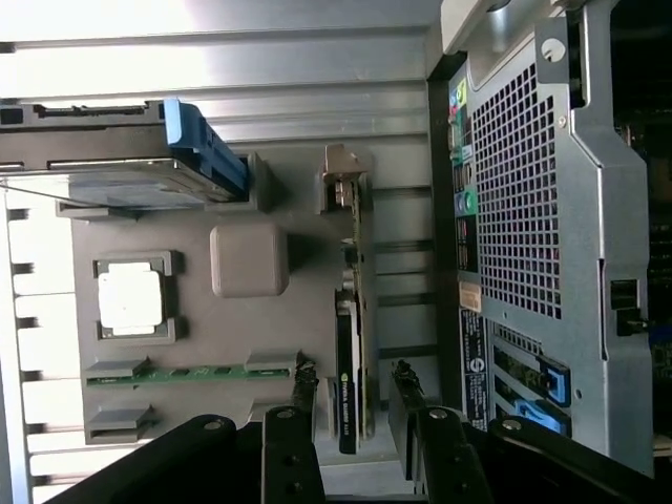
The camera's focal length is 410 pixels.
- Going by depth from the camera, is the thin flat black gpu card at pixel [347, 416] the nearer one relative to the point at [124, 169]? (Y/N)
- N
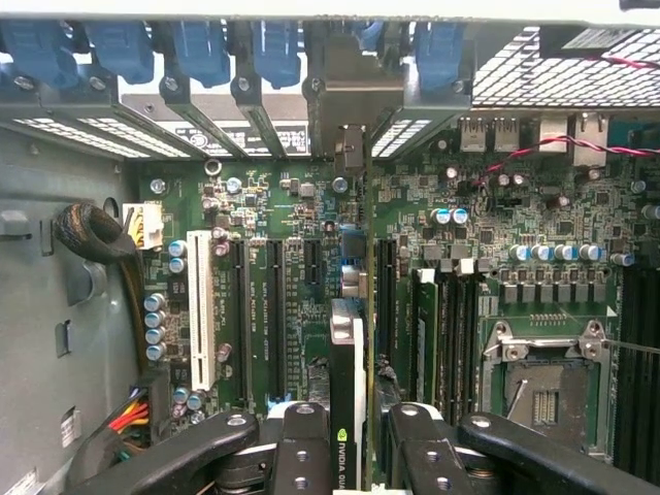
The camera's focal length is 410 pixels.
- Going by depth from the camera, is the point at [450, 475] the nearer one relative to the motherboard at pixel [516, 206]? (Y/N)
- Y
